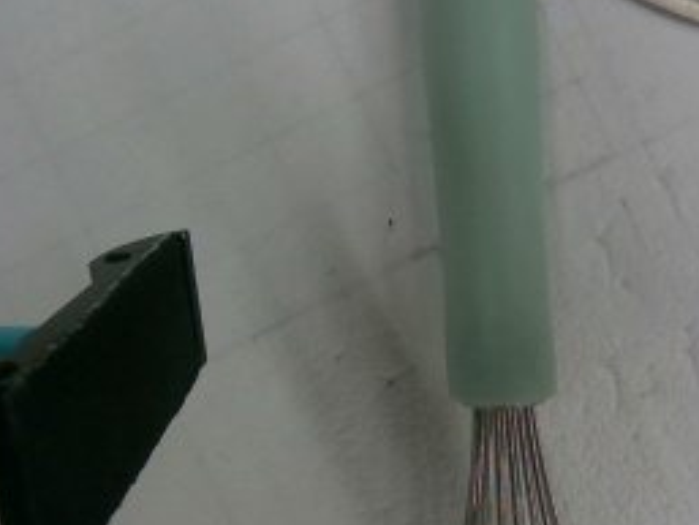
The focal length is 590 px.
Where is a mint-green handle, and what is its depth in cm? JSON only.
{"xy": [482, 47], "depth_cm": 11.7}
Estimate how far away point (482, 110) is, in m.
0.116
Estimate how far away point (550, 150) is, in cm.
13.9
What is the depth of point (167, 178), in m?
0.137
